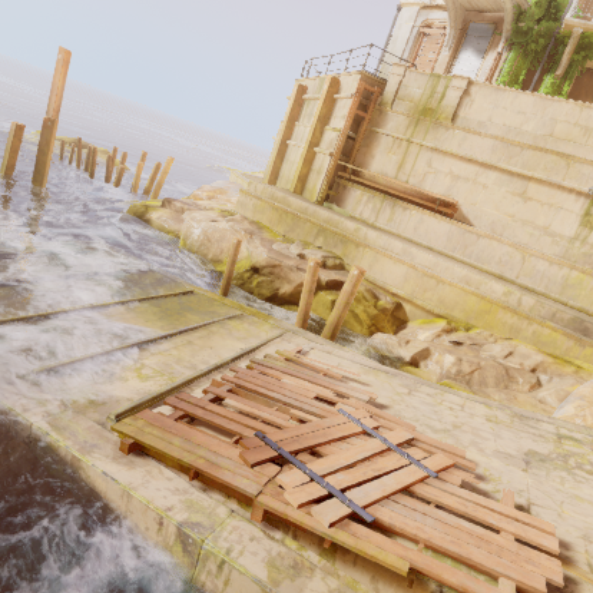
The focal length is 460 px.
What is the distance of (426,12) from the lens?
828 inches

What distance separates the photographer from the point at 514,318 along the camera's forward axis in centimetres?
1278

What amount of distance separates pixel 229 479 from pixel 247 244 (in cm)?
1101

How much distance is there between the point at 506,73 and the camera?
18.3m

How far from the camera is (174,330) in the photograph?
31.4 ft

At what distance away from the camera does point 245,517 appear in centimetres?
528

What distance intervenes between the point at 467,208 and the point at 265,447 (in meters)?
12.3

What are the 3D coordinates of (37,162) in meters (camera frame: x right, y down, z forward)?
(-9.31, -4.84, 16.47)

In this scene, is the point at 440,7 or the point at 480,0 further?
the point at 440,7

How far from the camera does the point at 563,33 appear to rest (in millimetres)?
16981

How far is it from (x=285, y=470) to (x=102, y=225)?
53.5 ft

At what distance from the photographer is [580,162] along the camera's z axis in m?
13.5

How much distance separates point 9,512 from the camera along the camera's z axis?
539 cm

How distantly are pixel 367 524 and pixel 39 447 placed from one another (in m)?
4.12

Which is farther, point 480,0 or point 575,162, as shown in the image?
point 480,0

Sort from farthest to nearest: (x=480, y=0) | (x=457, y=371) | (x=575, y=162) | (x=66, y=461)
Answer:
(x=480, y=0)
(x=575, y=162)
(x=457, y=371)
(x=66, y=461)

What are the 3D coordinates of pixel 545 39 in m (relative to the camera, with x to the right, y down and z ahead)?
(9.78, -10.13, 17.77)

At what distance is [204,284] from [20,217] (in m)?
6.08

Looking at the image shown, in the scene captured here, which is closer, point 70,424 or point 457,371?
point 70,424

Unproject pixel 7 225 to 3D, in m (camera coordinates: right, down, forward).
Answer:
(-8.46, -2.09, 13.45)

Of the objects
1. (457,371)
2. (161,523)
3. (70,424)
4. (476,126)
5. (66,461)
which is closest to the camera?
(161,523)

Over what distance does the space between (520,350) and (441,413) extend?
467 centimetres

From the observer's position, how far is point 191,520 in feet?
16.3
